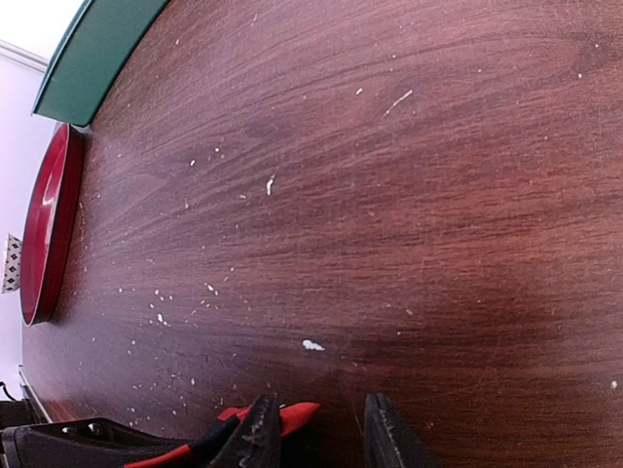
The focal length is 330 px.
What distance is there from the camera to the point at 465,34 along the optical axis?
103mm

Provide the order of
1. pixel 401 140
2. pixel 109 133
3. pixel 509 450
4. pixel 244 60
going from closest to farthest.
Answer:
pixel 509 450 → pixel 401 140 → pixel 244 60 → pixel 109 133

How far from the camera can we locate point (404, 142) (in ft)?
0.362

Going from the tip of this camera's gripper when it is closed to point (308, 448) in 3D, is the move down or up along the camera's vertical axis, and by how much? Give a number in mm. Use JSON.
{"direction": "down", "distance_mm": 27}

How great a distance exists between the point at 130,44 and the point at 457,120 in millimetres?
382

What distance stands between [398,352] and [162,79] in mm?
268

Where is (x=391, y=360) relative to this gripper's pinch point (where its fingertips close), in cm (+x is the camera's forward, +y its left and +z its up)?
(0.6, -2.3, 1.4)

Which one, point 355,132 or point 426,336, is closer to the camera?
point 426,336

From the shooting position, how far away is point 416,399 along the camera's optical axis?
0.299ft

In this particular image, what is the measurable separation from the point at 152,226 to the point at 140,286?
39 millimetres

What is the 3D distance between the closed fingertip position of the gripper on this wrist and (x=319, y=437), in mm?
24

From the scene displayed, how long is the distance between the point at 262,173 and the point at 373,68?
66 mm

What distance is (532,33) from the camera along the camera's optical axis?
8.8 centimetres

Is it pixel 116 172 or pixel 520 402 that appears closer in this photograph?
pixel 520 402

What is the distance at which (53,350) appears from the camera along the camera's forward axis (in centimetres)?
30.7

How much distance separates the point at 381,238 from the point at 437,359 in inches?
1.71

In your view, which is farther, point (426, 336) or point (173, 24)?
point (173, 24)

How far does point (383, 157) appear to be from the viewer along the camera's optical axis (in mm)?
114

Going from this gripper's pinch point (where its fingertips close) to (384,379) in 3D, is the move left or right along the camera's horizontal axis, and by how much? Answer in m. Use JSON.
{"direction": "right", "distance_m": 0.021}

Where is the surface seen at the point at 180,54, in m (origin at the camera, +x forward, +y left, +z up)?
(0.231, 0.112, 0.147)

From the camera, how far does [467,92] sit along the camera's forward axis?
0.328ft

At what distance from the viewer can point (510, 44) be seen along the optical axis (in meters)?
0.093

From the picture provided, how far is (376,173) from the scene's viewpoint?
4.50 inches

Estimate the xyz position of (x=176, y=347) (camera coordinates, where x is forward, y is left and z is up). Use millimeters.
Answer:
(158, 74, -62)

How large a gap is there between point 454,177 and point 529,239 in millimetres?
31

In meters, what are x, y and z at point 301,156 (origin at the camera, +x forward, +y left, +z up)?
(0.135, 0.006, 0.031)

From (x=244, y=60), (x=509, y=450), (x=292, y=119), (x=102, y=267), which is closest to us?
(x=509, y=450)
